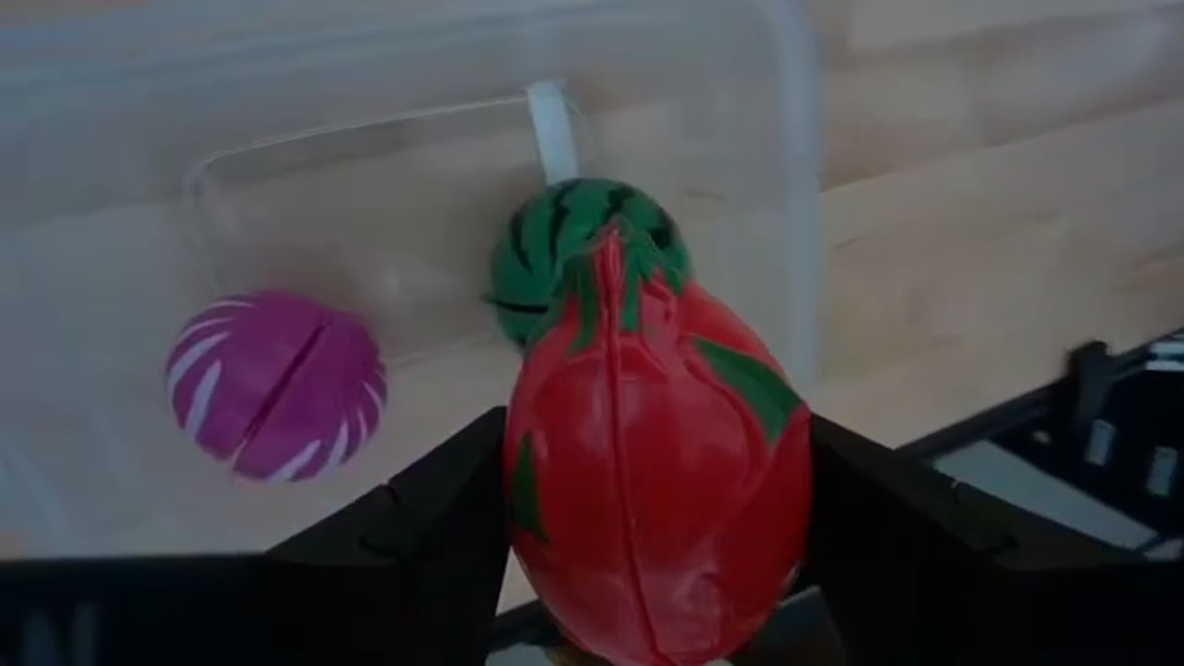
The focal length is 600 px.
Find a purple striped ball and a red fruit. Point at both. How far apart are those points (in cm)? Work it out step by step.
Purple striped ball: at (278, 372), depth ≈ 15.5 cm
Red fruit: at (655, 454), depth ≈ 7.4 cm
Offset across the image ≈ 9.0 cm
Depth offset = 15.5 - 7.4 = 8.1 cm
Straight-line distance = √(offset across the image² + depth offset²) = √(9.0² + 8.1²) = 12.1 cm
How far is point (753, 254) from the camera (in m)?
0.251
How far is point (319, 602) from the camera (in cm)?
4.4
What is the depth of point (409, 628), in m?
0.060
